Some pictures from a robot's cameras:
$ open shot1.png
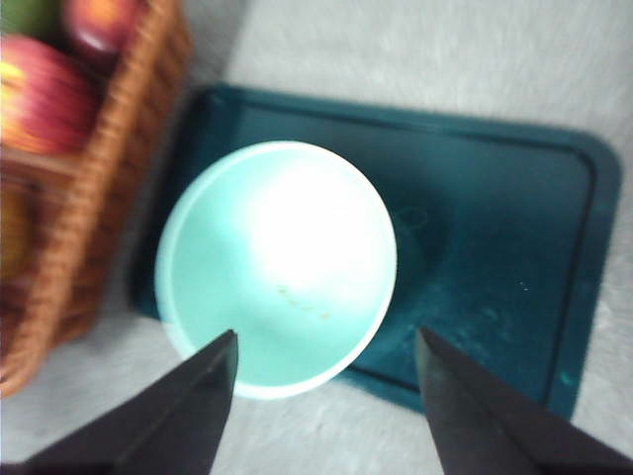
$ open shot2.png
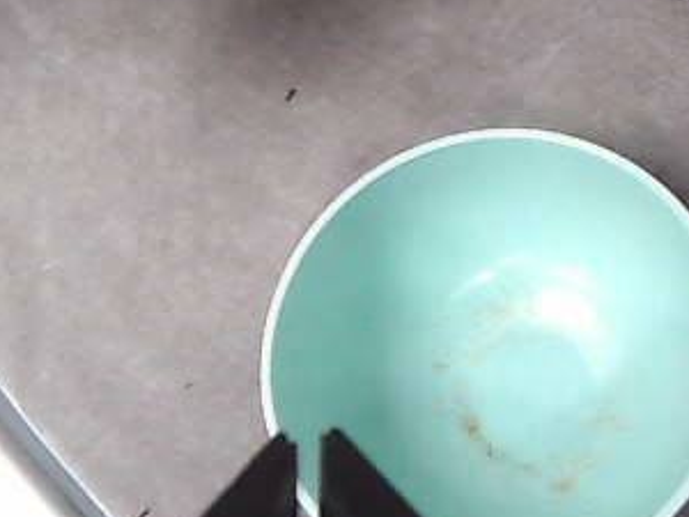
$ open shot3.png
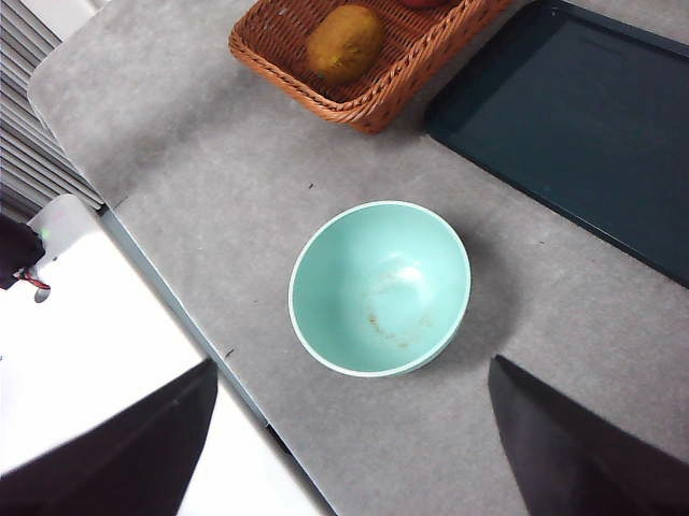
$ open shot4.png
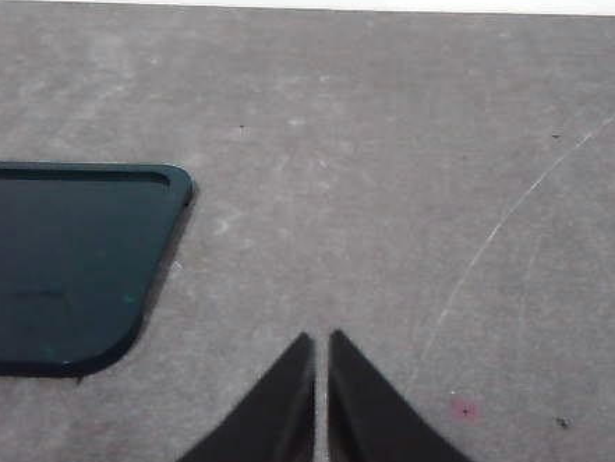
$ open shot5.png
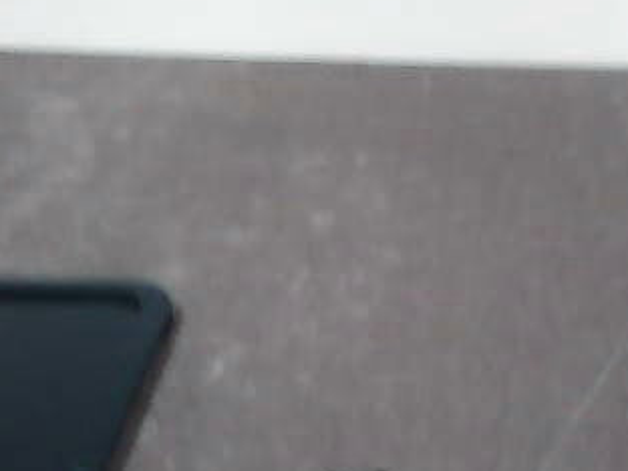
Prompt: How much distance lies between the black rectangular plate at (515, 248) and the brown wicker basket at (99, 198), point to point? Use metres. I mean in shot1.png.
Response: 0.229m

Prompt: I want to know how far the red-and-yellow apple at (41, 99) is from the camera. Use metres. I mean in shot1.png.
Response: 0.267m

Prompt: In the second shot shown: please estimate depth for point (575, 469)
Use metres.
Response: 0.293m

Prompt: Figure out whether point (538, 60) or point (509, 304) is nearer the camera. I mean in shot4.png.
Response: Point (509, 304)

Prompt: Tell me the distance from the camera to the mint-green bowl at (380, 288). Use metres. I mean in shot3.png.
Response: 0.362m

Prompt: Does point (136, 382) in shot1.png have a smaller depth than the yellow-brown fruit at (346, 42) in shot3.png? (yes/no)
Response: Yes

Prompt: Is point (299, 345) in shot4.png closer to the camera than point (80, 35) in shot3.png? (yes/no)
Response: Yes

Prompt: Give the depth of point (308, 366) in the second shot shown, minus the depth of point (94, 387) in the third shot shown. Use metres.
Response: -0.115m

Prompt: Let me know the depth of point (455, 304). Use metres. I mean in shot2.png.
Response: 0.318m

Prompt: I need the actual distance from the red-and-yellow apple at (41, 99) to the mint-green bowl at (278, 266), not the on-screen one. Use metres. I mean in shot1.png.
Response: 0.173m

